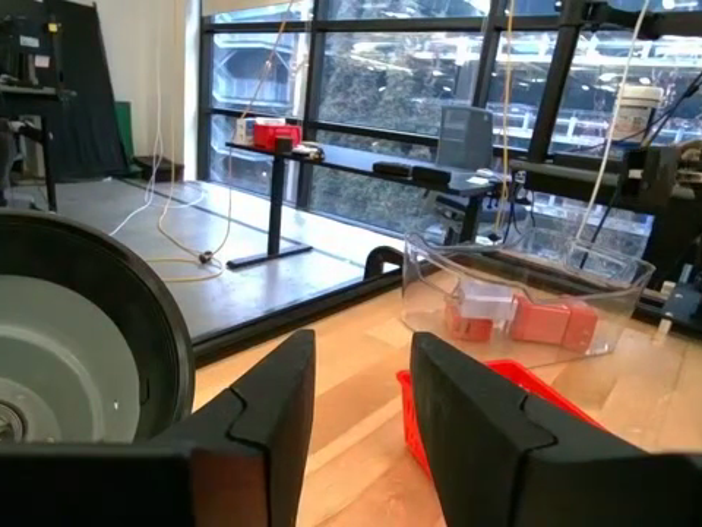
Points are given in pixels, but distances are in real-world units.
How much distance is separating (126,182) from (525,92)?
4.039 m

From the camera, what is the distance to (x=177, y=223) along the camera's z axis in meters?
3.862

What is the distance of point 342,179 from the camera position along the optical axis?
4.401 meters

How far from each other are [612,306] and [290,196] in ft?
14.488

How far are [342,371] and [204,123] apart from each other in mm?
5341

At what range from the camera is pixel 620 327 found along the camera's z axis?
56.1cm

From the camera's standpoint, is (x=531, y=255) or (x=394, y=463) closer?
(x=394, y=463)

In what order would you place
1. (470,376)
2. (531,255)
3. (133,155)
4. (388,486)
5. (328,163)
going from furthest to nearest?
1. (133,155)
2. (328,163)
3. (531,255)
4. (388,486)
5. (470,376)

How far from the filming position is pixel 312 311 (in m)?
0.549

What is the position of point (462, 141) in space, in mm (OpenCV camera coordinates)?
(713, -786, 3115)

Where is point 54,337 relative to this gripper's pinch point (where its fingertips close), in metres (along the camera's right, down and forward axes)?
(-0.132, 0.012, 0.087)

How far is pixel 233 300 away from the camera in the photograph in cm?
265.0

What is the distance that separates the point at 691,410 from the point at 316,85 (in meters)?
4.289

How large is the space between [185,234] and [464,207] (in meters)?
2.185

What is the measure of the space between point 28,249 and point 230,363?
0.286m

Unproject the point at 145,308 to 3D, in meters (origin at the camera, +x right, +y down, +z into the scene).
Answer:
(-0.084, 0.018, 0.187)

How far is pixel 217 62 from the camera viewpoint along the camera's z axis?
5036mm

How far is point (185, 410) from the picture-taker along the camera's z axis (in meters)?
0.172

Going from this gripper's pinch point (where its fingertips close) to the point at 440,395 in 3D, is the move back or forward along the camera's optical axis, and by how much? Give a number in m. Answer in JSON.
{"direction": "back", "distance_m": 0.023}

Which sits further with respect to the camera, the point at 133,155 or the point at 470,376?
the point at 133,155

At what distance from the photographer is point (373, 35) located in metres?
3.904

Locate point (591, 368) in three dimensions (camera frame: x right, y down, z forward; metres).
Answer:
(0.260, 0.114, 0.531)

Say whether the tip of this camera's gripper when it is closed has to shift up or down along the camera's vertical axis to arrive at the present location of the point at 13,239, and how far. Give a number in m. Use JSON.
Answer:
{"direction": "up", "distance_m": 0.029}

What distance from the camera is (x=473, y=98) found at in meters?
3.553

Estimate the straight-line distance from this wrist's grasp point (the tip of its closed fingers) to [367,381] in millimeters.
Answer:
350

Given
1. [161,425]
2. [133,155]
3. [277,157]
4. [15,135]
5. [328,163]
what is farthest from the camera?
[133,155]

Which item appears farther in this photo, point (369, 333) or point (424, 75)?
point (424, 75)
